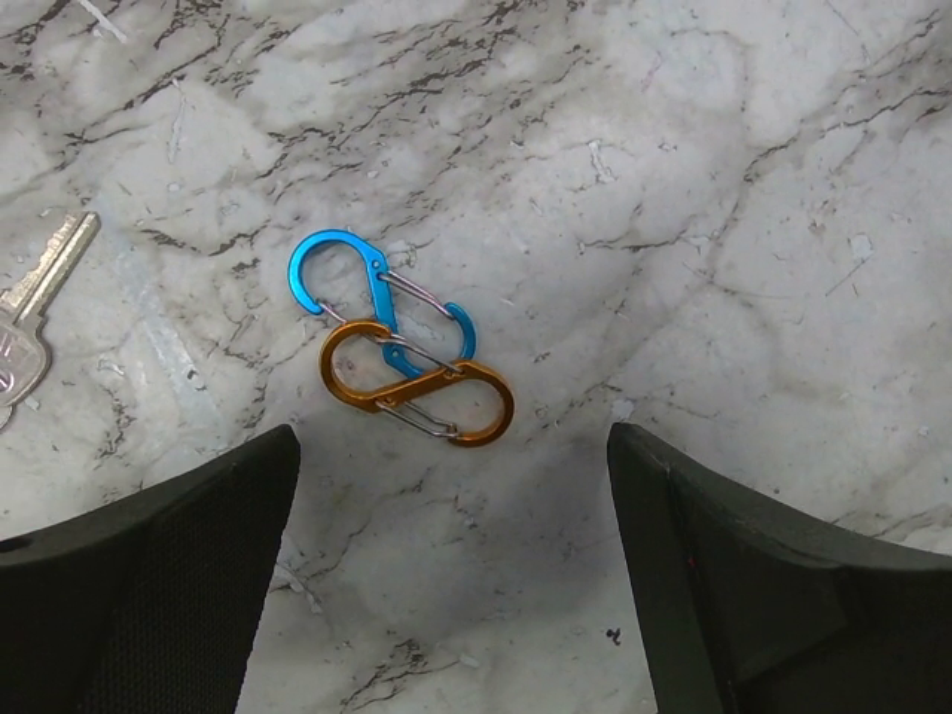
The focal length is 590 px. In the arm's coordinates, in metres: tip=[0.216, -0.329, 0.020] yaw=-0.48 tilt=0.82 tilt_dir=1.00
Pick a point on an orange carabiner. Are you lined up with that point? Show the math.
Orange carabiner: pixel (397, 394)
Where the gripper would land, going straight down: (451, 433)
Gap right in the picture ≈ -0.014 m
Gap up in the picture ≈ 0.011 m
Picture right, in the arm's axes = (cos(yaw), sin(yaw)) = (cos(-0.48), sin(-0.48)) = (0.887, -0.462)
Picture up, in the arm's axes = (-sin(yaw), cos(yaw)) = (0.462, 0.887)
Move = gap right · picture right + gap up · picture up = -0.014 · (0.887, -0.462) + 0.011 · (0.462, 0.887) = (-0.007, 0.016) m
Goal = tip + move = (0.216, -0.329) + (-0.007, 0.016) = (0.209, -0.313) m
Length of the move = √((-0.007)² + 0.016²) = 0.017 m
Lined up (within 0.02 m)? 0.017 < 0.02, so yes
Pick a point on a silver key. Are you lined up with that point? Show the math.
Silver key: pixel (24, 353)
Where the gripper would land, going straight down: (451, 433)
Gap right in the picture ≈ -0.105 m
Gap up in the picture ≈ 0.023 m
Picture right, in the arm's axes = (cos(yaw), sin(yaw)) = (cos(-0.48), sin(-0.48)) = (0.887, -0.462)
Picture up, in the arm's axes = (-sin(yaw), cos(yaw)) = (0.462, 0.887)
Move = gap right · picture right + gap up · picture up = -0.105 · (0.887, -0.462) + 0.023 · (0.462, 0.887) = (-0.083, 0.069) m
Goal = tip + move = (0.216, -0.329) + (-0.083, 0.069) = (0.133, -0.260) m
Length of the move = √((-0.083)² + 0.069²) = 0.108 m
Lined up (within 0.02 m)? 0.108 ≥ 0.02, so no
